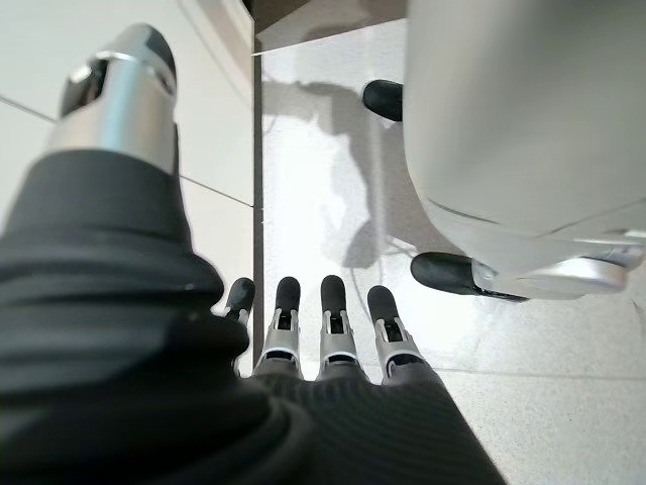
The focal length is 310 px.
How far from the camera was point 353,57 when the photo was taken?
2.002ft

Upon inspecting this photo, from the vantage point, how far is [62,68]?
258mm

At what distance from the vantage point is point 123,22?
0.32 m

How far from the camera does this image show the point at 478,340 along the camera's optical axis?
487 mm

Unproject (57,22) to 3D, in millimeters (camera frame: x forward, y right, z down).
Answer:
(257, -195, -163)

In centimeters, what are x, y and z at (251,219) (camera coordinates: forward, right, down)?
(53.3, -8.3, -1.1)

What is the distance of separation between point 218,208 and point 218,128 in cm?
11.8

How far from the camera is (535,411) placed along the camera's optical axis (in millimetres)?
456

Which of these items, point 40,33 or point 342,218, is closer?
point 40,33

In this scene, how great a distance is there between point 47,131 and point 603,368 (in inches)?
27.57

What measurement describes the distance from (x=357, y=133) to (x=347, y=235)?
0.629 feet

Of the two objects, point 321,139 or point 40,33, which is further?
point 321,139

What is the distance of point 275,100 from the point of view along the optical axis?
62.6cm

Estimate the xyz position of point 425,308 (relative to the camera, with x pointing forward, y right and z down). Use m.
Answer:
(0.510, 0.201, 0.132)

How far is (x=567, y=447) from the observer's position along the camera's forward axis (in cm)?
44.0

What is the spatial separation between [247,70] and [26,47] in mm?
377

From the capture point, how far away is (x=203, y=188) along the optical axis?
41.7 cm

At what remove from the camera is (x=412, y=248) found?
1.738 ft

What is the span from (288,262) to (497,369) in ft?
1.17

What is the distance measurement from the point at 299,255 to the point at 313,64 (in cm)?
37.8

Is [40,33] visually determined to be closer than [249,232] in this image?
Yes
